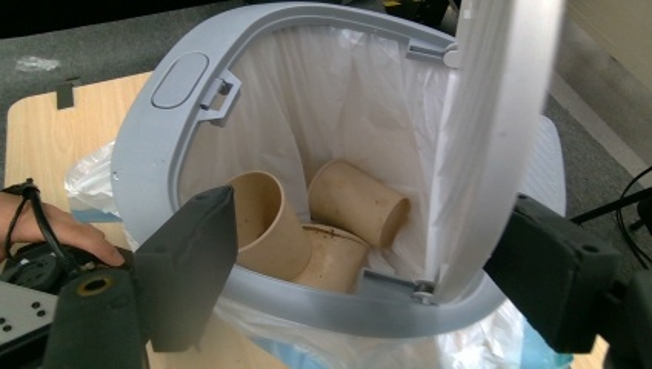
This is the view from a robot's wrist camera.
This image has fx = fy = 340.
point 560,312-point 332,29 closer to camera = point 560,312
sensor-to-point 312,232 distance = 12 inches
deeper of point 249,186 and point 154,25 = point 154,25
point 588,125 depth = 56 inches
camera range to point 177,73 = 7 inches
point 249,186 / point 177,73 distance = 5 inches
point 332,29 to point 588,125 straight line = 65 inches
